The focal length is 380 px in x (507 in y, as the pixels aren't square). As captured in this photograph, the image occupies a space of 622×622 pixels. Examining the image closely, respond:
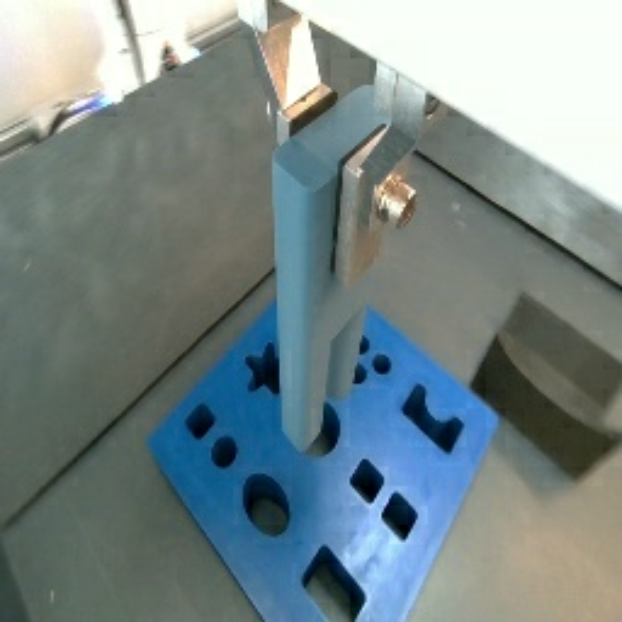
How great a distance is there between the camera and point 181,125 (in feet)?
1.403

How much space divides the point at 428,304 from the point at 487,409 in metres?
0.144

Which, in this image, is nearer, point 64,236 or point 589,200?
point 64,236

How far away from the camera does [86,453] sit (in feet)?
1.268

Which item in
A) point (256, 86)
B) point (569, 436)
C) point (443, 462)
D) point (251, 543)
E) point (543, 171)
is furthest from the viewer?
point (543, 171)

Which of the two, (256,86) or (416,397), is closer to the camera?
(416,397)

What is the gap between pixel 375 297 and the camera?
0.481 meters

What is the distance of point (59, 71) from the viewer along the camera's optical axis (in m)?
0.690

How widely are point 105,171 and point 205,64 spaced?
0.492 feet

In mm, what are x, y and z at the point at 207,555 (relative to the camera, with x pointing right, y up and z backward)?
(-86, -163, -341)

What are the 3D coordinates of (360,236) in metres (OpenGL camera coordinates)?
(0.019, 0.019, -0.127)

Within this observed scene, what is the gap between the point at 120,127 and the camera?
0.393m

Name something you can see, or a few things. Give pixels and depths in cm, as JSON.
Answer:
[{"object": "dark blue board", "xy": [183, 462], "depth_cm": 33.0}, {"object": "curved notch", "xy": [555, 377], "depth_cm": 41.9}]

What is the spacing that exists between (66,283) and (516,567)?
1.522 ft

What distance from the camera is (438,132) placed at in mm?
606

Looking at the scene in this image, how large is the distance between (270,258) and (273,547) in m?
0.274

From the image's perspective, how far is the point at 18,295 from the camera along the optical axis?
1.143ft

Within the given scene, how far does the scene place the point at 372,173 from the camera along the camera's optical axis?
4.40 inches
